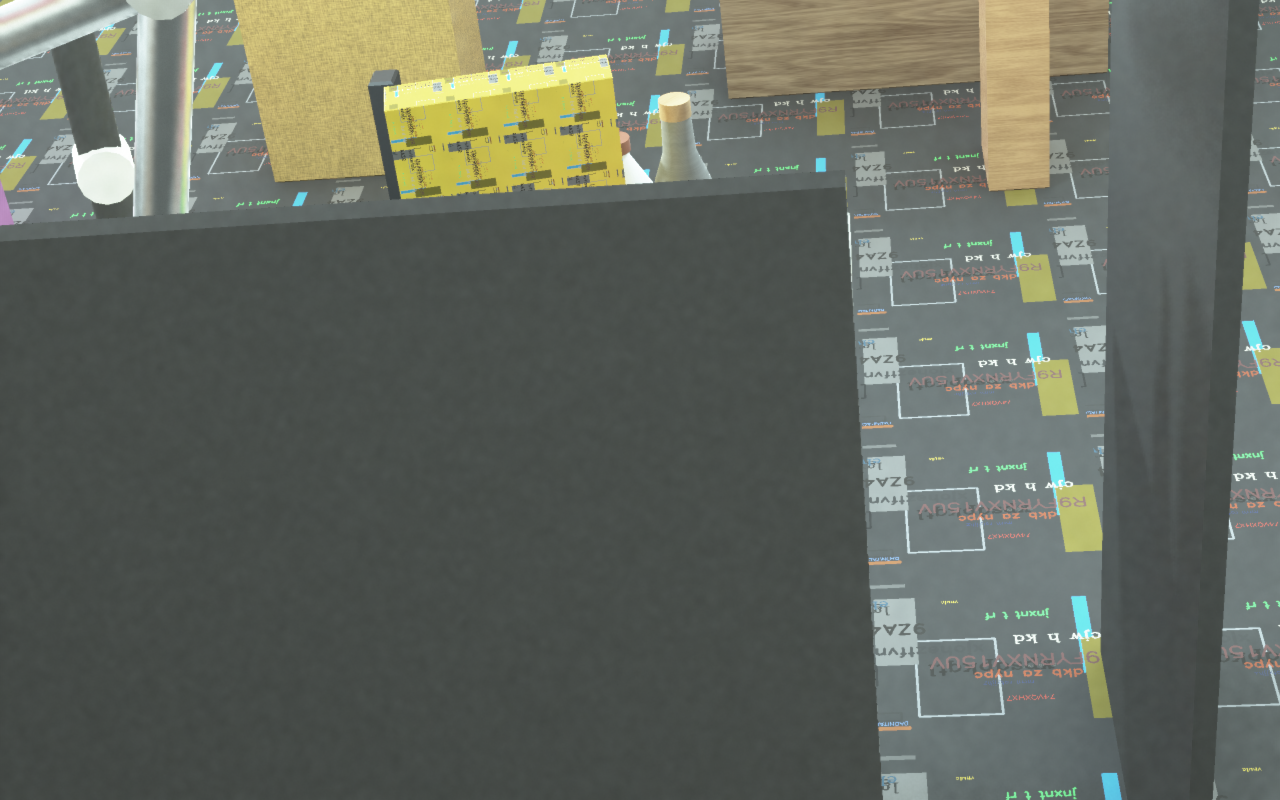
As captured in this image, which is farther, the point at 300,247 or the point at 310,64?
the point at 310,64

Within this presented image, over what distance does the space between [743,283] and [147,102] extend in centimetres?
70.5

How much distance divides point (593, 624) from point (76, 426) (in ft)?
1.106

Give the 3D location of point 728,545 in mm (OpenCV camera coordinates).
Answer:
(54, 88, 1245)

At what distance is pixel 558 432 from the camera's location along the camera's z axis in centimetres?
120.8

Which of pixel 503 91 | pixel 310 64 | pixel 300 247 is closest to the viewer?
pixel 300 247

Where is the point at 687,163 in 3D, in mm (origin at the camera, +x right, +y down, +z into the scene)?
(45, -223, 1935)

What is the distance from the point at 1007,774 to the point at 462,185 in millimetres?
975

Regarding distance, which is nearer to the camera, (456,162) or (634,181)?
(456,162)

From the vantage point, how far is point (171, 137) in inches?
65.87

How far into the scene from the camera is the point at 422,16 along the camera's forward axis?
143.14 inches

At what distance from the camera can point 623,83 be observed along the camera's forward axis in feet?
13.290

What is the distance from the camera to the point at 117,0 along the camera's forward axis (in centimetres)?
160.7

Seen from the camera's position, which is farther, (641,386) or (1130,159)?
(1130,159)

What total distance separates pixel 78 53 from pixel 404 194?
13.68 inches

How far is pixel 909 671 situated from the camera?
250.4cm

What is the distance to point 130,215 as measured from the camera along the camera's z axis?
2.020m

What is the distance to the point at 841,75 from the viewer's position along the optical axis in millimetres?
3888

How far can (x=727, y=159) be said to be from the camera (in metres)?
3.722

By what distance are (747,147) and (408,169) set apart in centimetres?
196.9

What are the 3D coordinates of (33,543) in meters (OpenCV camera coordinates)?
(-0.378, 0.089, 1.282)

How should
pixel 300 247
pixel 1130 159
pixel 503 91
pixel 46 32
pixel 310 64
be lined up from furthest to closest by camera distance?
pixel 310 64, pixel 1130 159, pixel 503 91, pixel 46 32, pixel 300 247

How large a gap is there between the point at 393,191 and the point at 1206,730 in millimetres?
1737
